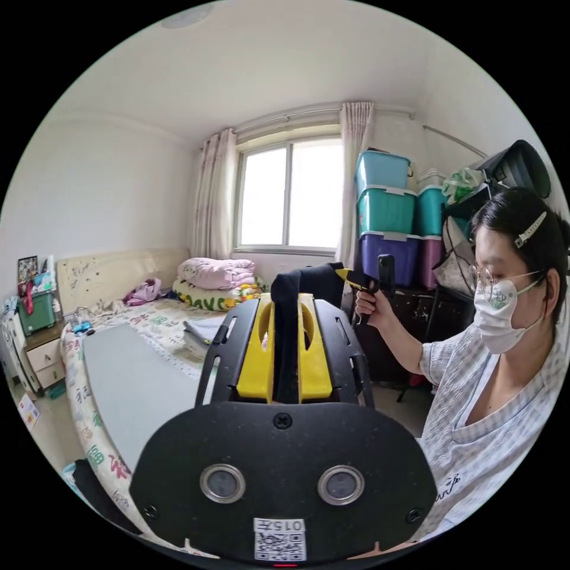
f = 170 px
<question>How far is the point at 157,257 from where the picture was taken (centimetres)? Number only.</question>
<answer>188.2</answer>
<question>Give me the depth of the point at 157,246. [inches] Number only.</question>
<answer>74.5</answer>
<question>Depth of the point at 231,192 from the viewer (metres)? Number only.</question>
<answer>1.992</answer>
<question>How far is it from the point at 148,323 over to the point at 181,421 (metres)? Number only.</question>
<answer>1.519</answer>
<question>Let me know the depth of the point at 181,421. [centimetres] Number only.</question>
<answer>4.1</answer>
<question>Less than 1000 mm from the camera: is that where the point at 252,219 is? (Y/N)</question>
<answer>N</answer>
